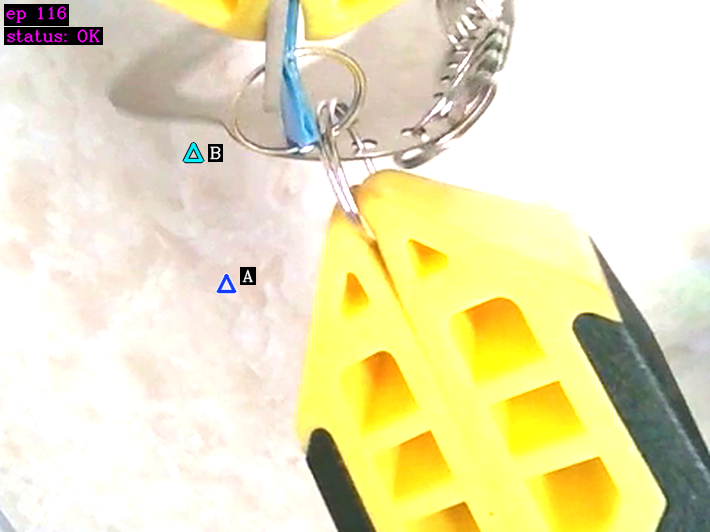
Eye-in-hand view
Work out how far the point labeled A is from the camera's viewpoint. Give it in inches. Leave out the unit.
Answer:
20.7
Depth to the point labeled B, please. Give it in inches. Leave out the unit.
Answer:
18.4
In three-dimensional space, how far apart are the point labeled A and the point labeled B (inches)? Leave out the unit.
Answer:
4.3
